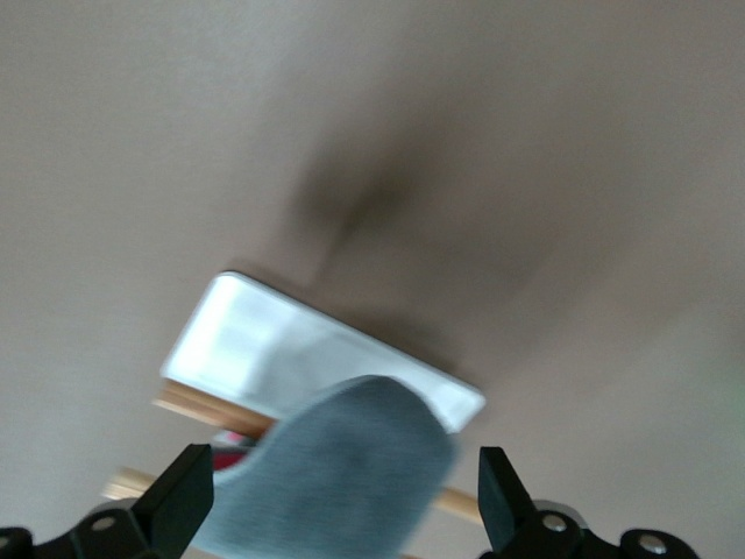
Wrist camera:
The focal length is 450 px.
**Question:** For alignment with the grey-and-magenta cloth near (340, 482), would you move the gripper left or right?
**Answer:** left

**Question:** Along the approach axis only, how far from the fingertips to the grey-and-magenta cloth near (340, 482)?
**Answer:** about 0.088 metres

